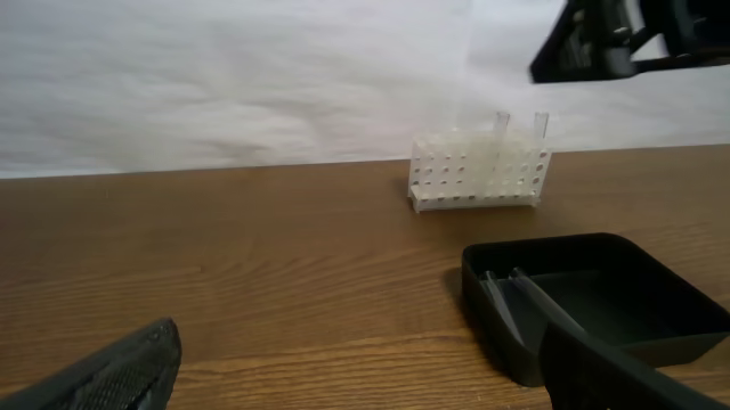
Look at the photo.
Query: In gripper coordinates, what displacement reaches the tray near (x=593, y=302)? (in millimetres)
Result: 221 millimetres right, 166 millimetres down and 211 millimetres forward
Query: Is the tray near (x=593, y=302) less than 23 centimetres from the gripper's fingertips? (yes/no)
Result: no
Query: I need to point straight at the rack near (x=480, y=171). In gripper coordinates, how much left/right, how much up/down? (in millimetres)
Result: 148 millimetres right and 97 millimetres down
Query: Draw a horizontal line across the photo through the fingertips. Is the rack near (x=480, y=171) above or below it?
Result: above
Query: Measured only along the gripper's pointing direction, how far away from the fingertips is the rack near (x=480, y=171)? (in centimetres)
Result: 38.1 centimetres
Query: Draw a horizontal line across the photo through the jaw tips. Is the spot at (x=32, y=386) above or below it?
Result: below
